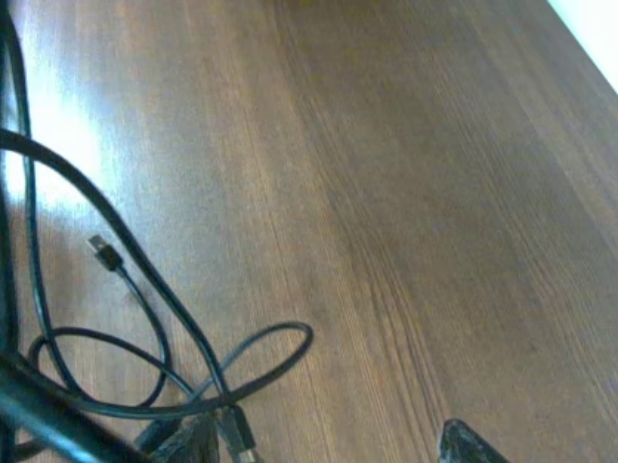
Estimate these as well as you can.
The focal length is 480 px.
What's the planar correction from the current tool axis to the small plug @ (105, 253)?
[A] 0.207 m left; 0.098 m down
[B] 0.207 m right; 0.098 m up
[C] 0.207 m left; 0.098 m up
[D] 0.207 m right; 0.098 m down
A
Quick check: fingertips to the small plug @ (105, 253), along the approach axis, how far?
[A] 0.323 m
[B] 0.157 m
A
